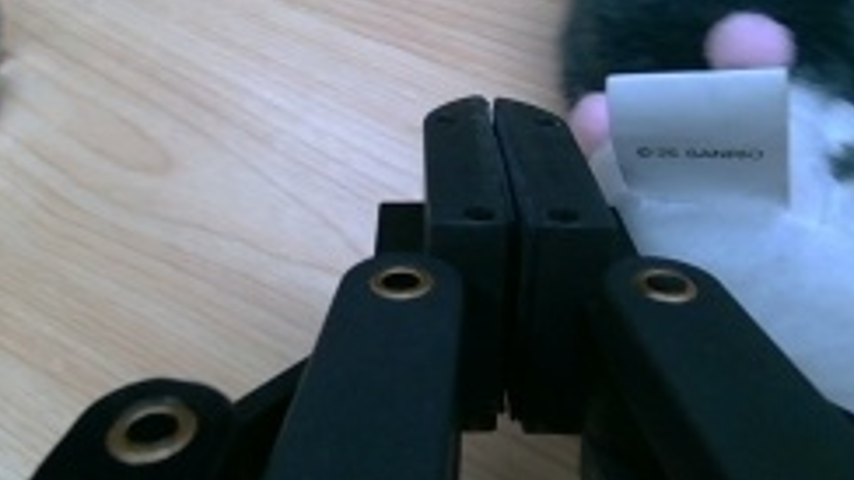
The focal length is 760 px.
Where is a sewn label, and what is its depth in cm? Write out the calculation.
Pixel: (698, 120)
Edge pixels: (696, 75), (696, 201)
Size in the image = 201 - 75 = 126 px
True size ~ 1.5 cm
Depth = focal length * true size / size in the image = 760 * 1.5 / 126 = 9.0 cm
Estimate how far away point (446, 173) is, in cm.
8.7
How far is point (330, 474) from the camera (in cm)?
5.0
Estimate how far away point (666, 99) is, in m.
0.089
